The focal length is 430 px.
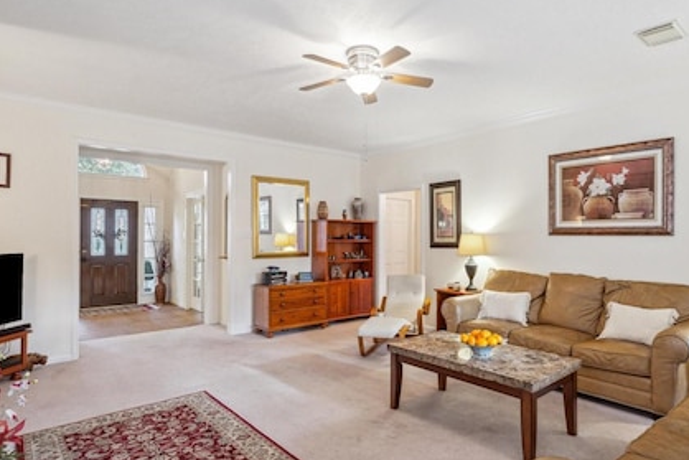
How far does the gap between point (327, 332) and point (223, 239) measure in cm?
193

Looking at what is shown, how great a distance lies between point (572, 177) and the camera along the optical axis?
13.5ft

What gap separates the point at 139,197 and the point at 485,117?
6.54 meters

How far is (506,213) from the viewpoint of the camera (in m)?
4.75

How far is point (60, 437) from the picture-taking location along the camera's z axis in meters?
2.97

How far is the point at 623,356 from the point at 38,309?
5.35m

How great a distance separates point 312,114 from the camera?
4780 millimetres

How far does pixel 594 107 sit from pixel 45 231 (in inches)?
220

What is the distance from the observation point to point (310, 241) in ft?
21.5

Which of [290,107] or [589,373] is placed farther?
[290,107]

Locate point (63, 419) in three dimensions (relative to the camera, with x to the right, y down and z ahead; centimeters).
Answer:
(-194, 133, 326)

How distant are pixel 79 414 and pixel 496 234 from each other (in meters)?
4.18

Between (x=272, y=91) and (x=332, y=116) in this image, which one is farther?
(x=332, y=116)

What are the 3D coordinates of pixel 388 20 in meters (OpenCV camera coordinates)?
(0.28, -1.26, 2.59)

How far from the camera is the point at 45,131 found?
467 centimetres

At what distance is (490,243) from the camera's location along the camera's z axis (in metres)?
4.91

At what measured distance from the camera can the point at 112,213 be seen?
8.25 m

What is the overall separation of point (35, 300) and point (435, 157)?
15.5 feet

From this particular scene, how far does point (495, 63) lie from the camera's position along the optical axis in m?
3.17

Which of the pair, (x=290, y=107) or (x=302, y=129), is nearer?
(x=290, y=107)

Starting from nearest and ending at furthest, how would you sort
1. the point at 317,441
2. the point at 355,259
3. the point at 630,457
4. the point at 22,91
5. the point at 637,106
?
the point at 630,457 < the point at 317,441 < the point at 637,106 < the point at 22,91 < the point at 355,259

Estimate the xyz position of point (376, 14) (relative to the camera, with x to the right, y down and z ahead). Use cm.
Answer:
(21, -127, 253)

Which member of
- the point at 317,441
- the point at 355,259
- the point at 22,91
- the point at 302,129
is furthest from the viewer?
the point at 355,259
